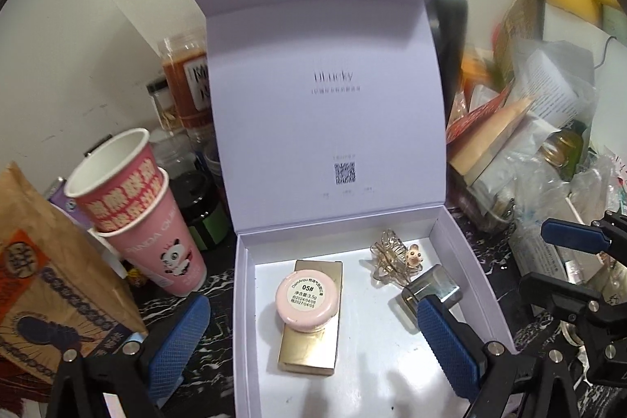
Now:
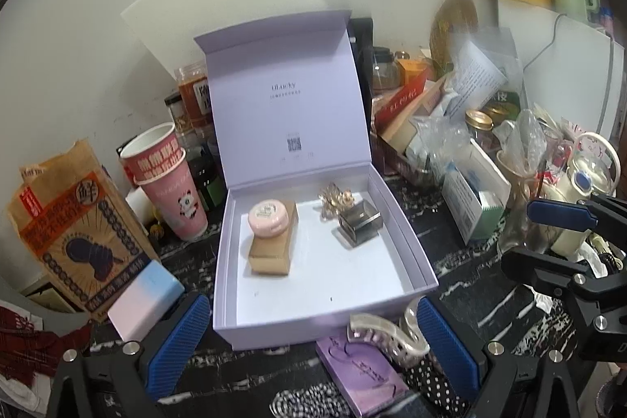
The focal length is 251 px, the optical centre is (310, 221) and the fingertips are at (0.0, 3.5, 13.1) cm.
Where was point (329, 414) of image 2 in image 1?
out of view
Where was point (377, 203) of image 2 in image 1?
[449, 265]
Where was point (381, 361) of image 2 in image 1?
out of view
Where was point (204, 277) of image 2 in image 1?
[208, 362]
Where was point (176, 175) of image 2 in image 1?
[154, 222]
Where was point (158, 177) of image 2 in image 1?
[124, 228]
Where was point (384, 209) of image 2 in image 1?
[460, 277]
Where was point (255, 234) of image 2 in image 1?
[289, 325]
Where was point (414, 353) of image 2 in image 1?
out of view
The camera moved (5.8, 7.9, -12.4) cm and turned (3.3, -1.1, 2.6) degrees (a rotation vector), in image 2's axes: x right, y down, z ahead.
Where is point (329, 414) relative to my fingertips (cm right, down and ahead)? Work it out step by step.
In image 1: out of view, so can't triangulate
Depth by eye ≈ 18.0 cm
Right of the camera ≈ 1.7 cm
Down from the camera ≈ 17.6 cm
From the fingertips = (right, down, depth) − fingertips = (1.7, 17.6, 18.0) − (0.0, 3.5, 13.1) = (1.7, 14.1, 4.9) cm
Between the fingers? no
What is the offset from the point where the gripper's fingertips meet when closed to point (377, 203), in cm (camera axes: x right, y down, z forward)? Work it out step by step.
In image 1: (449, 265)
Lens distortion: too large to triangulate
Depth by eye ≈ 36.7 cm
Right of the camera ≈ 10.1 cm
Down from the camera ≈ -2.7 cm
From the fingertips = (right, down, depth) − fingertips = (10.1, -2.7, 36.7) − (0.0, 3.5, 13.1) = (10.1, -6.2, 23.6) cm
Between the fingers? no
